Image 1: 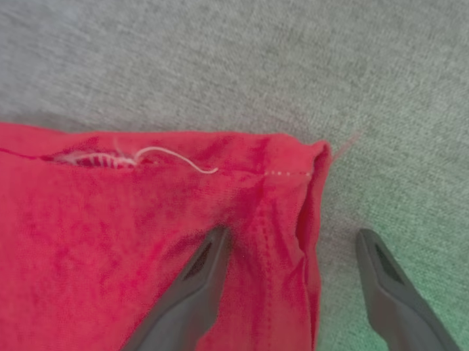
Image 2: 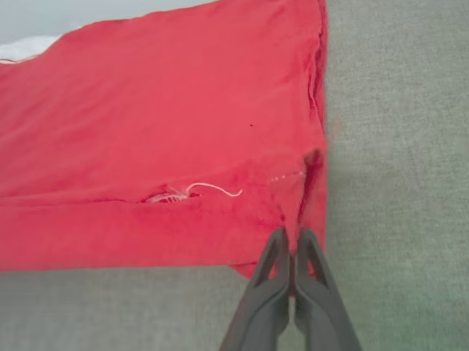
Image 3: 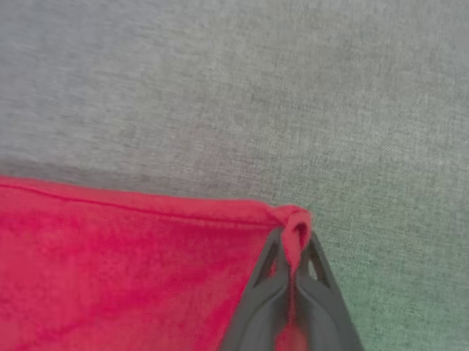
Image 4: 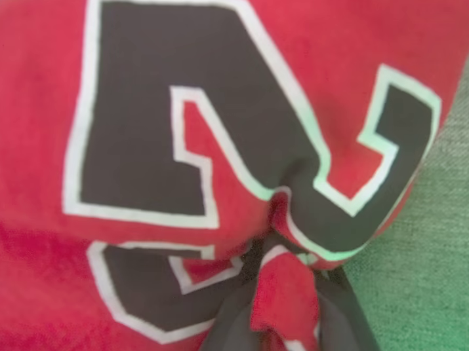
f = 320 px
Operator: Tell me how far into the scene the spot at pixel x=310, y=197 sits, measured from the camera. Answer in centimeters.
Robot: 5.9 cm
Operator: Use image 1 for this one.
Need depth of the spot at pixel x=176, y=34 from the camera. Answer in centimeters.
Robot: 10.5 cm
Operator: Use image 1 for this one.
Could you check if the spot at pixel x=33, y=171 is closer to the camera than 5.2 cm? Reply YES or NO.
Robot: NO
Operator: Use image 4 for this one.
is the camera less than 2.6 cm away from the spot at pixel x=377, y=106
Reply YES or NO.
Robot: NO
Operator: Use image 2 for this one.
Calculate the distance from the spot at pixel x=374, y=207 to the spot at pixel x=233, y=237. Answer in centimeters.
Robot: 7.6 cm
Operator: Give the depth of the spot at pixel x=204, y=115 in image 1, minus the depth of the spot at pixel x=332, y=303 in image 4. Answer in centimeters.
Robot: 3.9 cm
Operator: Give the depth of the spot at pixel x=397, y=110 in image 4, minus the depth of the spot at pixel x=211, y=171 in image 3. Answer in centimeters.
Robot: -8.7 cm
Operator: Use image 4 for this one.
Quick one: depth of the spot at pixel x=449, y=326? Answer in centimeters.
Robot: 7.2 cm
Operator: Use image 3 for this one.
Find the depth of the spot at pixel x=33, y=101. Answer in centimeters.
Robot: 15.8 cm
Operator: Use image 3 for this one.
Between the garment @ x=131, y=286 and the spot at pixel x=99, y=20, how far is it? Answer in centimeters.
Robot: 12.5 cm
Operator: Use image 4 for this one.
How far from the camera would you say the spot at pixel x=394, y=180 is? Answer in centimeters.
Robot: 5.7 cm
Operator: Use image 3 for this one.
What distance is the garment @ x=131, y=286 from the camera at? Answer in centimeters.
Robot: 12.6 cm
